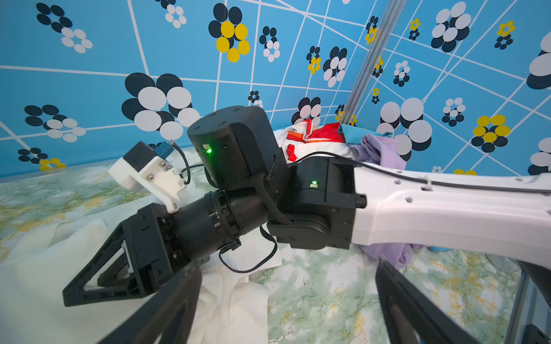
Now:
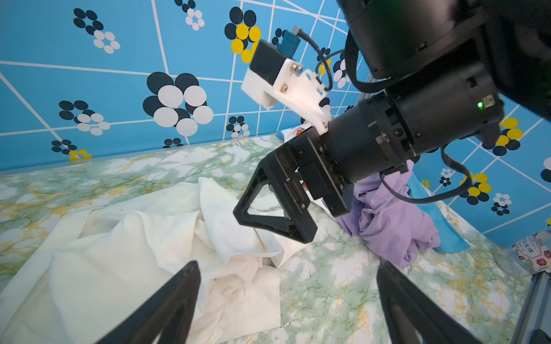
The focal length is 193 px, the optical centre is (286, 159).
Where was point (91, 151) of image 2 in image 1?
[65, 159]
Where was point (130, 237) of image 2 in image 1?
hidden
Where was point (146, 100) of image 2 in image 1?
[125, 103]
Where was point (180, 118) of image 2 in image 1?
[163, 121]
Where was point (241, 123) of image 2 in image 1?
hidden
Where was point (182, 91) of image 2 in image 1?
[165, 93]
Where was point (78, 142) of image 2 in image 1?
[49, 150]
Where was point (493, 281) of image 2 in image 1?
[485, 278]
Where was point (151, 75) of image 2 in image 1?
[130, 76]
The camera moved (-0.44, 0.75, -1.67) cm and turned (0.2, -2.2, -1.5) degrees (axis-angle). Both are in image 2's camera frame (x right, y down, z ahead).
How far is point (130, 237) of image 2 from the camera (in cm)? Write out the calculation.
In image 1: hidden, so can't triangulate
Estimated depth ≈ 25.4 cm
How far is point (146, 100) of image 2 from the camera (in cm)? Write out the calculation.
In image 1: (125, 103)
Lens distortion: small
With the camera's turn undone = (125, 103) rotated by (-0.2, 2.2, 1.5) degrees = (139, 101)
Disparity in x = 139 − 146 = -7 px, too small to triangulate
Estimated depth ≈ 46.7 cm
